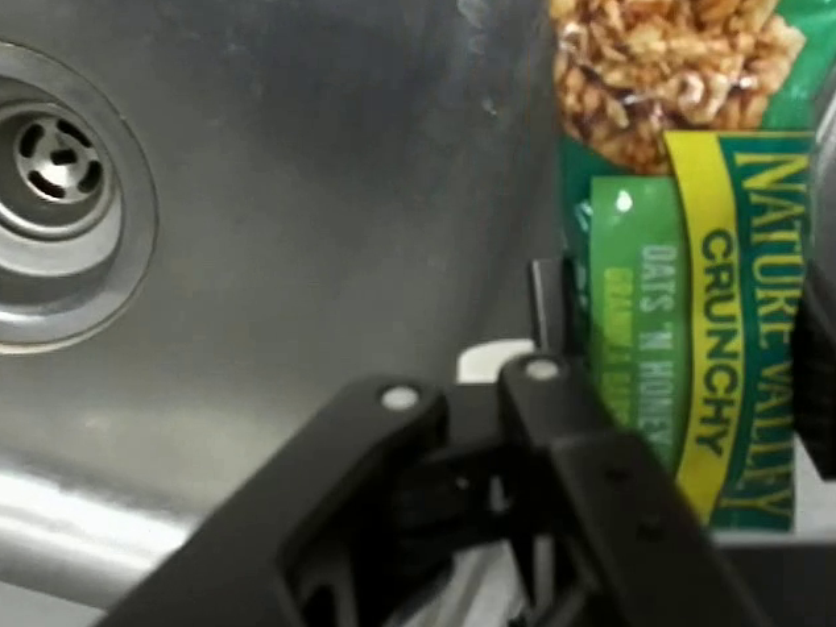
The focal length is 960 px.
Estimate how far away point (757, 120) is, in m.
0.140
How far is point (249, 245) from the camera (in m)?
0.335
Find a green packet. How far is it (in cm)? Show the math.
Location: (702, 231)
Edge pixels: (591, 323), (791, 330)
Size in pixels = sqrt((791 - 591)**2 + (330 - 323)**2) = 200 px
True size ~ 3.0 cm
Depth = focal length * true size / size in pixels = 960 * 3.0 / 200 = 14.4 cm
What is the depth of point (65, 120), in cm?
37.3
